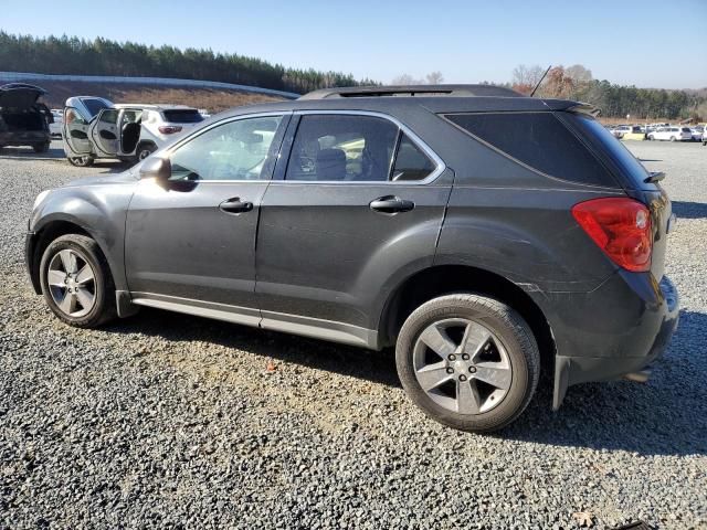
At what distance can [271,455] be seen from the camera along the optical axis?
2775 millimetres

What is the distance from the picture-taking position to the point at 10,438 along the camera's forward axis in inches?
111

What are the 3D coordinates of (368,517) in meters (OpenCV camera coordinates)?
(0.06, 1.08, 2.36)

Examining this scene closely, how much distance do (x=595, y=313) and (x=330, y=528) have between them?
1.60 meters

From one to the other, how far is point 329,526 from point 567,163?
2063 millimetres

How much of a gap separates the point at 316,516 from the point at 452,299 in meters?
1.29

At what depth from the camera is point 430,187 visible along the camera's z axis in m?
3.01

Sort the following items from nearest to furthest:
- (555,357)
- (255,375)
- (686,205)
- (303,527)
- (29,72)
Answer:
(303,527) → (555,357) → (255,375) → (686,205) → (29,72)

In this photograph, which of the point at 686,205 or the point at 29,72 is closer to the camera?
the point at 686,205

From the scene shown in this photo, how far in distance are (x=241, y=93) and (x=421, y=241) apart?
76.1 m

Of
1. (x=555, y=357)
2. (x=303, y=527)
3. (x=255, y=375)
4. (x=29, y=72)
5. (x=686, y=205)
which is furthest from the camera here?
(x=29, y=72)

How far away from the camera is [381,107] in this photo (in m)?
3.28

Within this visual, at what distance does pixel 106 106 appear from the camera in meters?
15.9

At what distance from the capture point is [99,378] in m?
3.50

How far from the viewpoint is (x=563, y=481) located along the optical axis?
8.64ft

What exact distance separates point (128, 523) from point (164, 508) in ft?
0.49

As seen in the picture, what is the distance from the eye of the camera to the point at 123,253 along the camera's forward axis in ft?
13.0

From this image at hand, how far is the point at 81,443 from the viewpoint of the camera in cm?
281

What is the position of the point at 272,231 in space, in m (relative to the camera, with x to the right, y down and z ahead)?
(-0.50, -0.21, 3.41)

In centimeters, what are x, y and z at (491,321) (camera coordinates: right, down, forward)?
(72, 30, 288)

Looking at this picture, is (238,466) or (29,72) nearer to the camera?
(238,466)

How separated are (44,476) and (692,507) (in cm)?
295
